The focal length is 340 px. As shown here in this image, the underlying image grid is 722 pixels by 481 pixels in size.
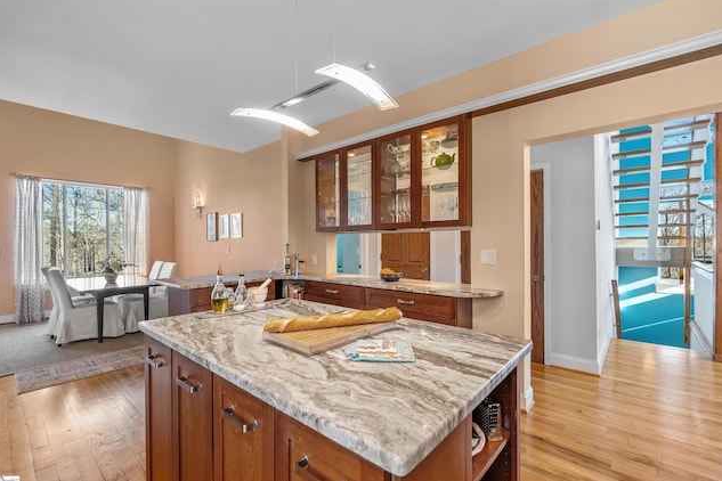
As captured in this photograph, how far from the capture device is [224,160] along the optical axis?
5.92 meters

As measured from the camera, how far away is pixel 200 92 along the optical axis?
3.07m

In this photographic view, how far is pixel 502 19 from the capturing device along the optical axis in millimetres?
2111

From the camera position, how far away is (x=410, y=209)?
3.09 metres

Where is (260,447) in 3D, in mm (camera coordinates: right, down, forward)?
(-284, 587, 962)

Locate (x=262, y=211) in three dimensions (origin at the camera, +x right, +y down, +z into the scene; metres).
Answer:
(-1.44, -0.43, 4.98)

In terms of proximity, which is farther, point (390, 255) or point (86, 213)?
point (86, 213)

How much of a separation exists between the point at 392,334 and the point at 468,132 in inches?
79.5

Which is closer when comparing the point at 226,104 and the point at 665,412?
the point at 665,412

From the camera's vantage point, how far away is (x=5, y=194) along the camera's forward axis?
5.35 metres

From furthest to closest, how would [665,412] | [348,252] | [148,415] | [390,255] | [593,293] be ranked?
1. [348,252]
2. [390,255]
3. [593,293]
4. [665,412]
5. [148,415]

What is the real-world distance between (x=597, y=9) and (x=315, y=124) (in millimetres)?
2776

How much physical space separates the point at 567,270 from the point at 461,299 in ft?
5.24

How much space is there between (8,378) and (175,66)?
328cm

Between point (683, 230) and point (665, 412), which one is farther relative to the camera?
point (683, 230)

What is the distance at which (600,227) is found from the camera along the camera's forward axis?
11.8 ft

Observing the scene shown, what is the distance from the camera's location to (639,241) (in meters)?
5.67

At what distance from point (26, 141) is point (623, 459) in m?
8.37

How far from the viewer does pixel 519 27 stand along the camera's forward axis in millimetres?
2186

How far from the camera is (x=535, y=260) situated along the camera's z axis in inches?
141

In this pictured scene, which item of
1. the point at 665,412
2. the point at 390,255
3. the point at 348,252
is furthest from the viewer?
the point at 348,252

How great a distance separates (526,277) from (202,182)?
592 centimetres

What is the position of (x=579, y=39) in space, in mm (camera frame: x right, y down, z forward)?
(1443, -1325, 2221)
